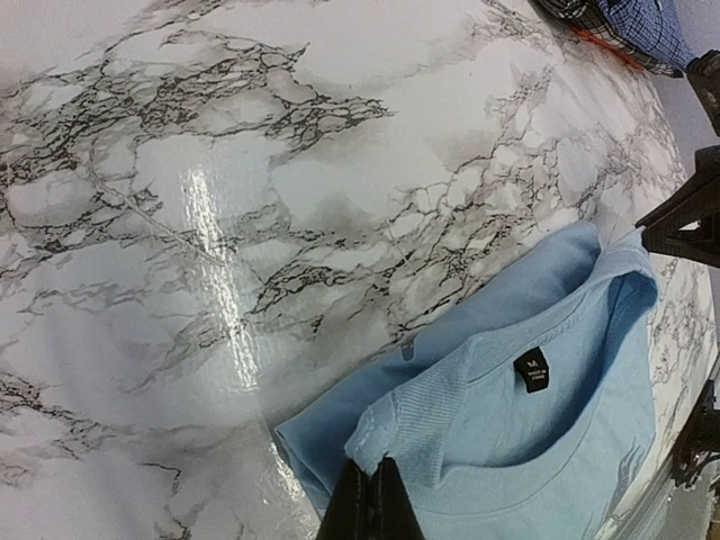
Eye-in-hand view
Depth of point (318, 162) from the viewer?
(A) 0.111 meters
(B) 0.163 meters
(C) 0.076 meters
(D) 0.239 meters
B
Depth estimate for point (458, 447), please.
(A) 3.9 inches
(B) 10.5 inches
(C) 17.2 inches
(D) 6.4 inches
D
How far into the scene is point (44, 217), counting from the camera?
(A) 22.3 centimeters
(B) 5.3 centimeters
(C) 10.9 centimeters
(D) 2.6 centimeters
C
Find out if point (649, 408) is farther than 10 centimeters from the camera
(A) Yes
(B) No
A
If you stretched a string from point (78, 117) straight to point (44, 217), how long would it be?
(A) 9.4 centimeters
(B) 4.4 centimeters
B
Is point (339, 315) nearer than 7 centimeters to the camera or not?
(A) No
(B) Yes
A
